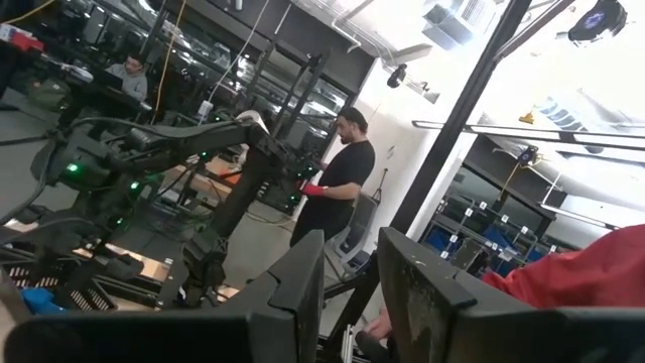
Say the depth of the surface at 412,20. A rough figure will do. Say it as you would aloud.
Answer:
Three hundred sixty-three centimetres.
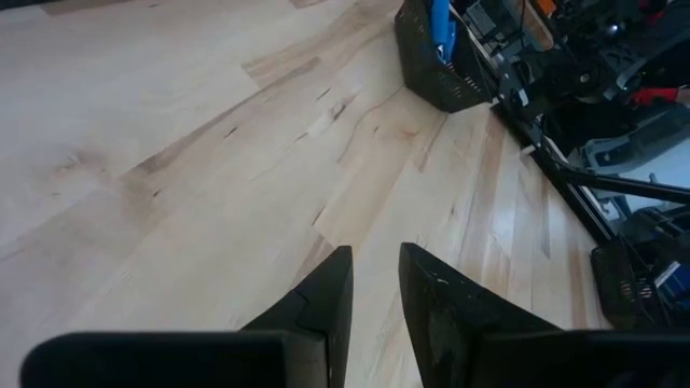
Say the depth of the surface at 350,120. A rough figure will do. Say it as you would aloud.
Answer:
Thirty-two centimetres.
